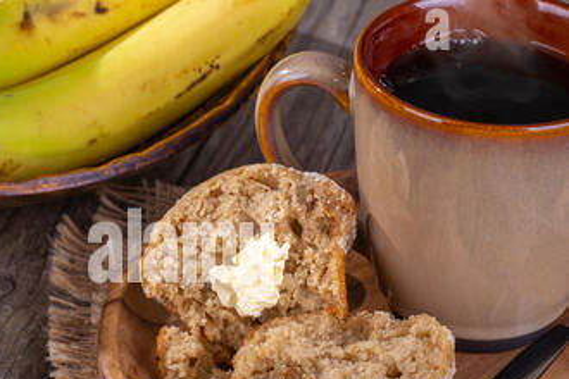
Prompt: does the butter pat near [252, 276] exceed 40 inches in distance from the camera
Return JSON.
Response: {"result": false}

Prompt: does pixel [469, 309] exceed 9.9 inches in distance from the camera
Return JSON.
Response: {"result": true}

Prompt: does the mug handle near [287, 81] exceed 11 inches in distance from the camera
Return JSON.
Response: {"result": true}

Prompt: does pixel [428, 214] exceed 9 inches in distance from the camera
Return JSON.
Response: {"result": true}

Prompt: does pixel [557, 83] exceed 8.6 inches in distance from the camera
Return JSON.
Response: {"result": true}

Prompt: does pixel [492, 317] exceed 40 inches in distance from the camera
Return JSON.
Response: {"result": false}

